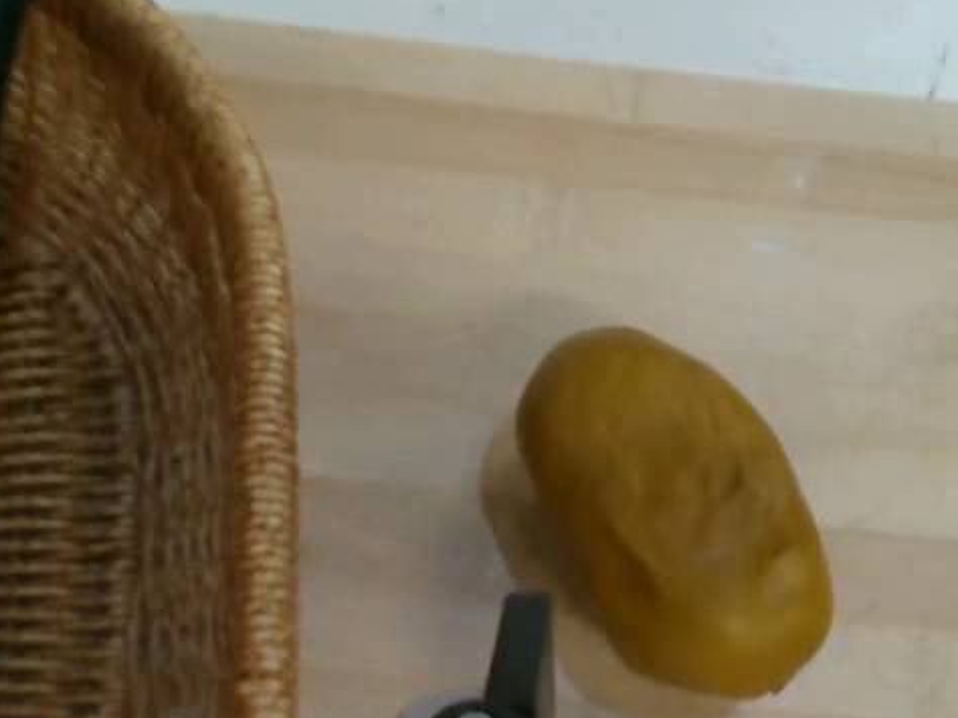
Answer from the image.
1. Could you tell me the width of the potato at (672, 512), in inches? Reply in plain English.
About 2.0 inches across.
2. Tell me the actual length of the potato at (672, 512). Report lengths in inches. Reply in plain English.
Roughly 3.6 inches at its longest.
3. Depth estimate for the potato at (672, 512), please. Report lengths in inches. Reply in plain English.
Approximately 10.1 inches.
